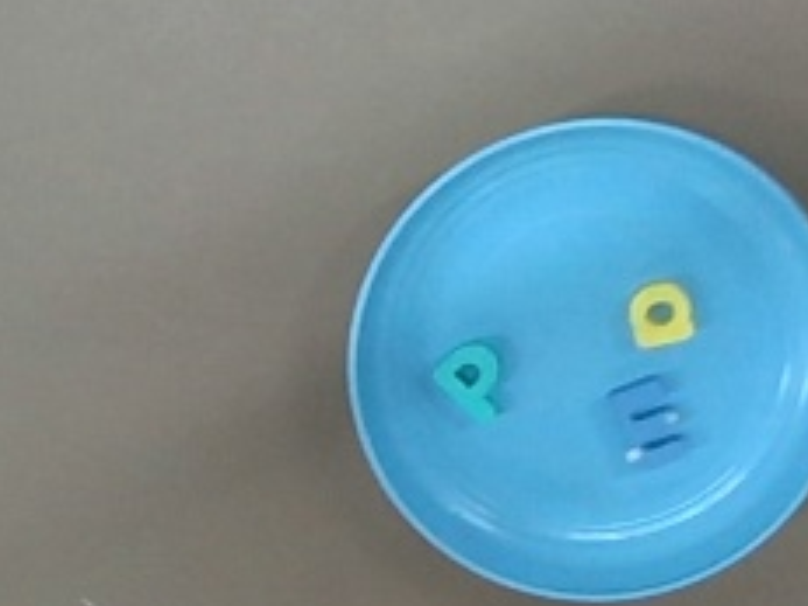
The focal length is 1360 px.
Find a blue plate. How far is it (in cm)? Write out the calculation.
Position in the image: (603, 331)
Opposite edges: (426, 535), (775, 186)
Apparent span = sqrt((775 - 426)^2 + (535 - 186)^2) = 494 px
Actual span ≈ 19.5 cm
Distance = focal length * actual span / apparent span = 1360 * 19.5 / 494 = 53.7 cm
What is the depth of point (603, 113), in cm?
54.0
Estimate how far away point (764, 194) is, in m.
0.523
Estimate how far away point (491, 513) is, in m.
0.552
